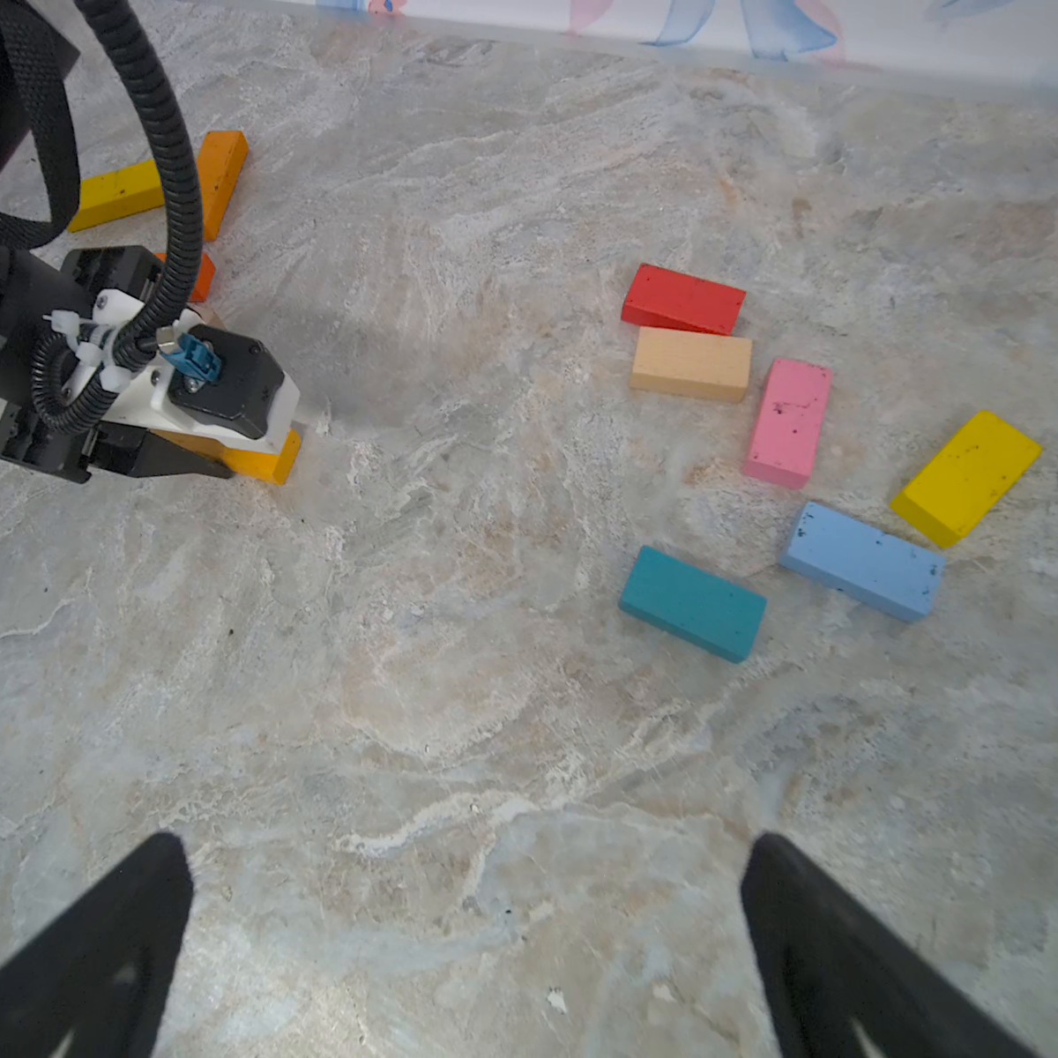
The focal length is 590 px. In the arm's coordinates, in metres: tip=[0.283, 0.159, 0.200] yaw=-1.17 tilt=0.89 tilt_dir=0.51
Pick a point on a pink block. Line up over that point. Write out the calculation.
Pink block: at (788, 420)
Going straight down, the gripper lands at: (531, 831)
Error right in the picture ≈ 0.138 m
Error up in the picture ≈ 0.178 m
Picture right, in the arm's axes = (cos(yaw), sin(yaw)) = (cos(-1.17), sin(-1.17)) = (0.390, -0.921)
Picture up, in the arm's axes = (-sin(yaw), cos(yaw)) = (0.921, 0.390)
Move = error right * picture right + error up * picture up = 0.138 * (0.390, -0.921) + 0.178 * (0.921, 0.390) = (0.218, -0.058) m
Goal = tip + move = (0.283, 0.159) + (0.218, -0.058) = (0.501, 0.101) m
Distance to move = sqrt(0.218^2 + (-0.058)^2) = 0.226 m
Lined up to begin with (within 0.02 m)? 0.226 >= 0.02, so no
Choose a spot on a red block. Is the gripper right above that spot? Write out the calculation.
Red block: at (682, 301)
Going straight down, the gripper lands at: (531, 831)
Error right in the picture ≈ 0.095 m
Error up in the picture ≈ 0.254 m
Picture right, in the arm's axes = (cos(yaw), sin(yaw)) = (cos(-1.17), sin(-1.17)) = (0.390, -0.921)
Picture up, in the arm's axes = (-sin(yaw), cos(yaw)) = (0.921, 0.390)
Move = error right * picture right + error up * picture up = 0.095 * (0.390, -0.921) + 0.254 * (0.921, 0.390) = (0.271, 0.012) m
Goal = tip + move = (0.283, 0.159) + (0.271, 0.012) = (0.554, 0.171) m
Distance to move = sqrt(0.271^2 + 0.012^2) = 0.271 m
Lined up (within 0.02 m)? 0.271 >= 0.02, so no
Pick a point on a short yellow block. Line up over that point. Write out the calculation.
Short yellow block: at (964, 478)
Going straight down, the gripper lands at: (531, 831)
Error right in the picture ≈ 0.208 m
Error up in the picture ≈ 0.143 m
Picture right, in the arm's axes = (cos(yaw), sin(yaw)) = (cos(-1.17), sin(-1.17)) = (0.390, -0.921)
Picture up, in the arm's axes = (-sin(yaw), cos(yaw)) = (0.921, 0.390)
Move = error right * picture right + error up * picture up = 0.208 * (0.390, -0.921) + 0.143 * (0.921, 0.390) = (0.213, -0.136) m
Goal = tip + move = (0.283, 0.159) + (0.213, -0.136) = (0.496, 0.023) m
Distance to move = sqrt(0.213^2 + (-0.136)^2) = 0.253 m
Lined up to begin with (within 0.02 m)? 0.253 >= 0.02, so no
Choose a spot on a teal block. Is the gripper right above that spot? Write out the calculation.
Teal block: at (691, 601)
Going straight down, the gripper lands at: (531, 831)
Error right in the picture ≈ 0.078 m
Error up in the picture ≈ 0.092 m
Picture right, in the arm's axes = (cos(yaw), sin(yaw)) = (cos(-1.17), sin(-1.17)) = (0.390, -0.921)
Picture up, in the arm's axes = (-sin(yaw), cos(yaw)) = (0.921, 0.390)
Move = error right * picture right + error up * picture up = 0.078 * (0.390, -0.921) + 0.092 * (0.921, 0.390) = (0.115, -0.036) m
Goal = tip + move = (0.283, 0.159) + (0.115, -0.036) = (0.398, 0.123) m
Distance to move = sqrt(0.115^2 + (-0.036)^2) = 0.121 m
Lined up (within 0.02 m)? 0.121 >= 0.02, so no
